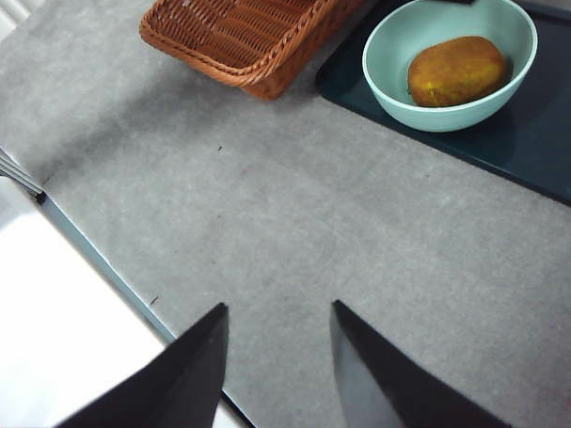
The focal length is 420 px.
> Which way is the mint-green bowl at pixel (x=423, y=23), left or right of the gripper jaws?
The side of the gripper that the mint-green bowl at pixel (x=423, y=23) is on is the right.
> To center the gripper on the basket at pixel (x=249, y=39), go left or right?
With the gripper as reference, the basket at pixel (x=249, y=39) sits to the left.
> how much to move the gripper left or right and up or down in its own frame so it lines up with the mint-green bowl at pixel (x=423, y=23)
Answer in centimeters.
The sideways and vertical offset from the gripper's axis to the mint-green bowl at pixel (x=423, y=23) is 12.2 centimeters right and 9.2 centimeters up.
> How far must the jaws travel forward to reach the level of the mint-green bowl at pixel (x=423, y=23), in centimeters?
The remaining forward travel before the fingers are even with the mint-green bowl at pixel (x=423, y=23) is 28.6 centimeters.
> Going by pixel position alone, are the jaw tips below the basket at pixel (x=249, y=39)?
Yes.
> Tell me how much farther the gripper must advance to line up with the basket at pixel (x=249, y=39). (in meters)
To be level with the basket at pixel (x=249, y=39), the gripper must still advance 0.399 meters.
